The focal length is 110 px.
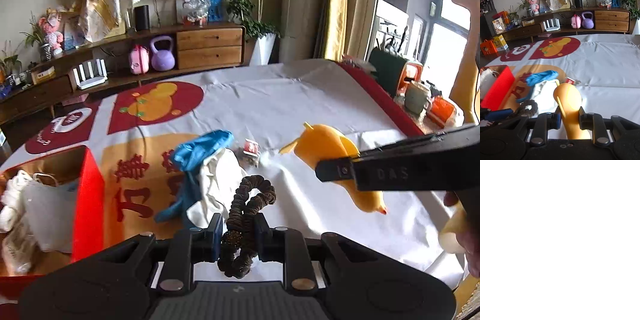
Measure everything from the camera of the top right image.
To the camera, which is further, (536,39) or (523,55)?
(536,39)

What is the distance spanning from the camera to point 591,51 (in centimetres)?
42.7

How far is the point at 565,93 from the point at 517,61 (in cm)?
43.0

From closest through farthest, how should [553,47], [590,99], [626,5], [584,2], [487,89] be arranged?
[590,99]
[487,89]
[553,47]
[626,5]
[584,2]

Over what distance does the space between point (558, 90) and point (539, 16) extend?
1.836 m

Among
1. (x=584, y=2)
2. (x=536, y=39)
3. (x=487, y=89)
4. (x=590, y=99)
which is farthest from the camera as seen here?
(x=536, y=39)

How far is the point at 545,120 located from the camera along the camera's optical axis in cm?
8.4

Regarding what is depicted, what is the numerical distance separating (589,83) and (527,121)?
0.250 metres

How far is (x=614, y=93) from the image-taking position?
10.16 inches

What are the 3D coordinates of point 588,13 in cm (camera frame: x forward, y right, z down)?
(139.5, 39.9, -97.5)

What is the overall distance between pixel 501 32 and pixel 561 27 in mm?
1247

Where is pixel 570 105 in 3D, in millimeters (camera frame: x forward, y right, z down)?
(127, 12, 29)

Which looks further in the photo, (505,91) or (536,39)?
(536,39)

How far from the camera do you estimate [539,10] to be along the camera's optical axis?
171.6 cm

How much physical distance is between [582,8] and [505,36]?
5.029ft

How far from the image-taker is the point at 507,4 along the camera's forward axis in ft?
5.735

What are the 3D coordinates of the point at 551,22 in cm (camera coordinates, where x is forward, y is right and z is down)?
(172.2, -16.2, -97.0)

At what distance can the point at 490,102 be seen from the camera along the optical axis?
0.911 ft

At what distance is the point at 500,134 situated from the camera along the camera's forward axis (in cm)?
5.8

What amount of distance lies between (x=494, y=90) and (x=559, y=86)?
0.817ft

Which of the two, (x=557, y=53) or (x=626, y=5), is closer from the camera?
(x=557, y=53)

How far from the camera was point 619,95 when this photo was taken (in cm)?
25.0

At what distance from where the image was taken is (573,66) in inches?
14.87
